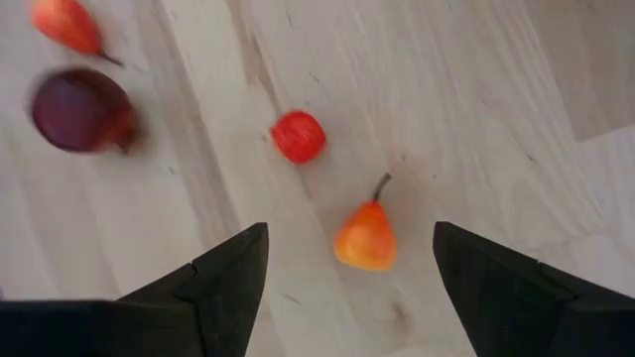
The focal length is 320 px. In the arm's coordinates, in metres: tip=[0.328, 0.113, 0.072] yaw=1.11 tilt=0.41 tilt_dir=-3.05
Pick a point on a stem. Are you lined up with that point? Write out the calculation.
Stem: at (387, 178)
Spot straight below the gripper: (364, 214)
Offset right in the picture ≈ 0.012 m
Offset up in the picture ≈ 0.019 m
Picture right, in the arm's axes = (cos(yaw), sin(yaw)) = (cos(1.11), sin(1.11)) = (0.445, 0.896)
Picture up, in the arm's axes = (-sin(yaw), cos(yaw)) = (-0.896, 0.445)
Move = offset right · picture right + offset up · picture up = 0.012 · (0.445, 0.896) + 0.019 · (-0.896, 0.445) = (-0.012, 0.019) m
Goal = tip + move = (0.328, 0.113) + (-0.012, 0.019) = (0.316, 0.132) m
Distance to move = √((-0.012)² + 0.019²) = 0.022 m
Lined up (within 0.02 m)? 0.022 ≥ 0.02, so no
